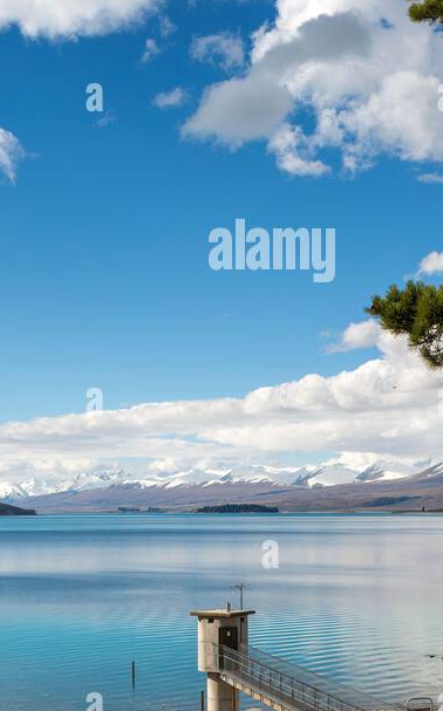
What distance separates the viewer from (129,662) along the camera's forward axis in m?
63.3

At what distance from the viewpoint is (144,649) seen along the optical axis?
68.6 meters

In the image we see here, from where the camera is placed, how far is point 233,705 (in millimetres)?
30293

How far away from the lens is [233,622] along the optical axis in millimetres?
30069

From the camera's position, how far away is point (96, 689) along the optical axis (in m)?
54.5

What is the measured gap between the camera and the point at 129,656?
65646 millimetres
